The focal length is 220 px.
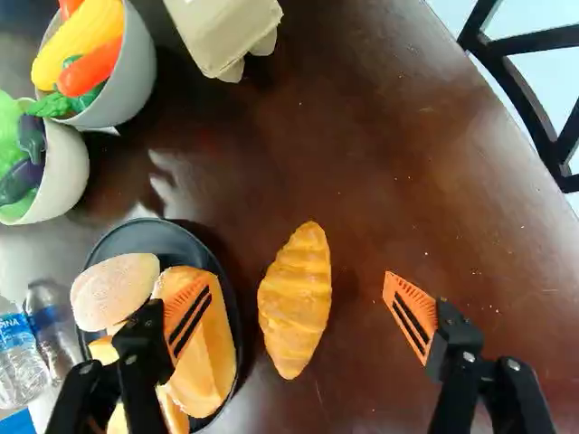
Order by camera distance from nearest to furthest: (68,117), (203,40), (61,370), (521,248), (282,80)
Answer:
(521,248) → (203,40) → (282,80) → (68,117) → (61,370)

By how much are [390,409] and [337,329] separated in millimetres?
81

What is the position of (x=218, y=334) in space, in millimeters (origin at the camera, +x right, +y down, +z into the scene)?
(-76, 104, 206)

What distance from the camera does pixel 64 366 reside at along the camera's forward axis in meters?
0.321

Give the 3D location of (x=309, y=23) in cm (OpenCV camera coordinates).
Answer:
(1.3, -21.2, 22.3)

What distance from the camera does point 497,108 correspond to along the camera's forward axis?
0.177 meters

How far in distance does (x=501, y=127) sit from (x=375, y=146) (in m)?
0.100

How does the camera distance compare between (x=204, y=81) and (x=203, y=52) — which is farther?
(x=204, y=81)

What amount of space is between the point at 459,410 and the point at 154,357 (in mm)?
138

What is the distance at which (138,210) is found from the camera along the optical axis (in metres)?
0.282

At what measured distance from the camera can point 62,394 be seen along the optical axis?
8.6 centimetres

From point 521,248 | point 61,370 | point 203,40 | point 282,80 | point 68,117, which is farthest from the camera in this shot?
point 61,370

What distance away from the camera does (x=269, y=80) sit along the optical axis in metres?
0.234

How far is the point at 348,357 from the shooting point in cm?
20.3

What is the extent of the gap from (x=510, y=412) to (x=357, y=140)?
0.667ft

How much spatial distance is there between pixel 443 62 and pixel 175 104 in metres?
0.294

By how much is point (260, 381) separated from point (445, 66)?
13.93 inches

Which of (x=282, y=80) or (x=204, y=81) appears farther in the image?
(x=204, y=81)

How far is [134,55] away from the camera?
0.224 metres

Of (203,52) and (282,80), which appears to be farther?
(282,80)

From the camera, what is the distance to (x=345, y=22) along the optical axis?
0.698 feet

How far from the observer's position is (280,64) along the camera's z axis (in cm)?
23.1

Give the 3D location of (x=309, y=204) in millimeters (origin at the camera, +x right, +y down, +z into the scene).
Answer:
(12, -22, 218)
